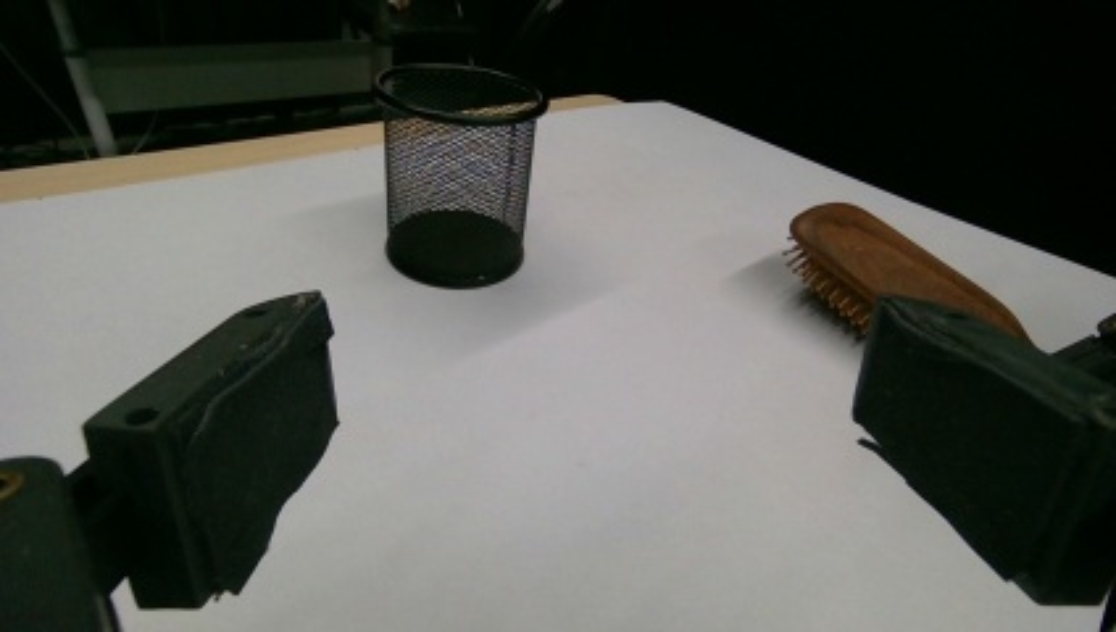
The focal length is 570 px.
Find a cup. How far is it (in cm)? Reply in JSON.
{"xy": [451, 219], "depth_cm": 29.7}
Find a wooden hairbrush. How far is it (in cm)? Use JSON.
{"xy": [859, 262], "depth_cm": 32.5}
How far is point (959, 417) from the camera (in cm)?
7.5
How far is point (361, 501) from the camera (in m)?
0.207
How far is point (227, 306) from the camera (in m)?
0.282
